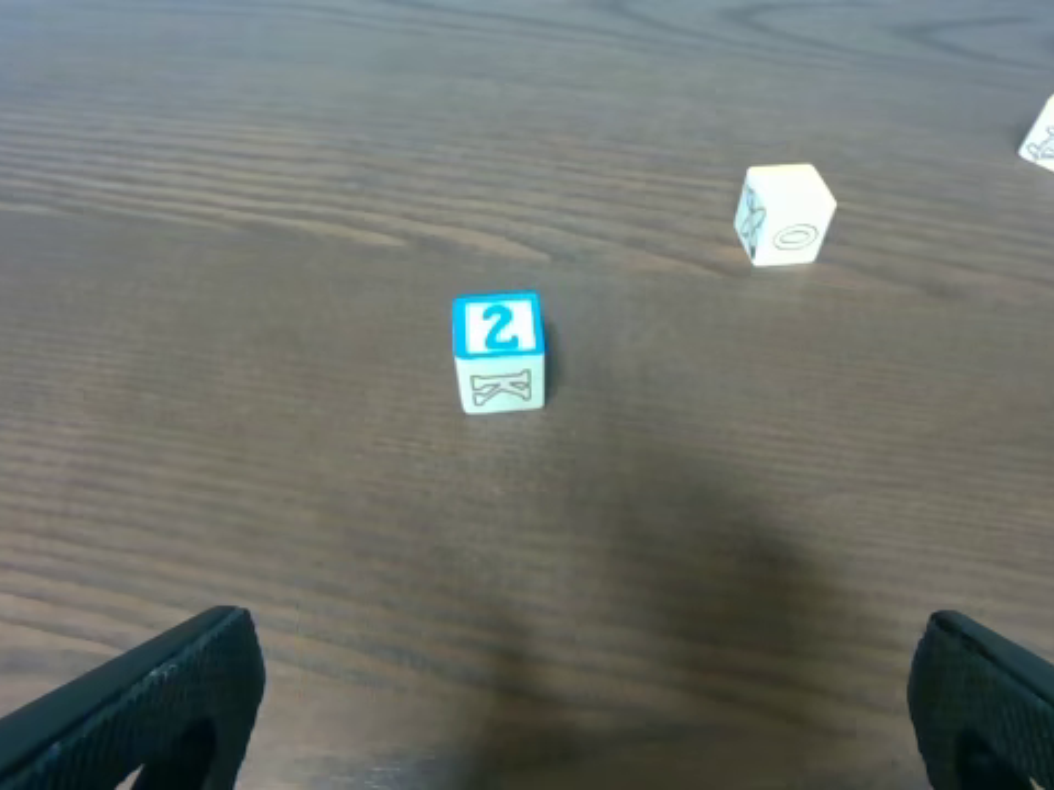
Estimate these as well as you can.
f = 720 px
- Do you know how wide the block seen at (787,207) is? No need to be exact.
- My estimate is 4 centimeters.
